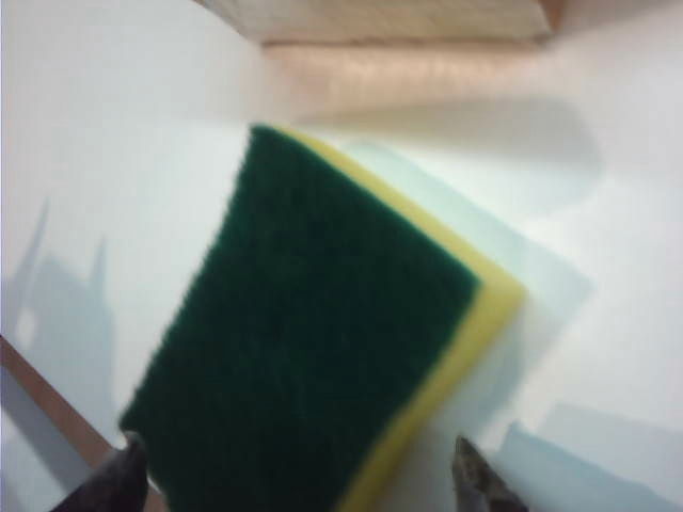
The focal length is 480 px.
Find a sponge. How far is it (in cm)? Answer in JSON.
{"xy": [335, 314], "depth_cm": 10.4}
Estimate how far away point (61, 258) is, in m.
0.247
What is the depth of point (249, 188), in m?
0.120
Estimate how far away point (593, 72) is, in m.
0.101
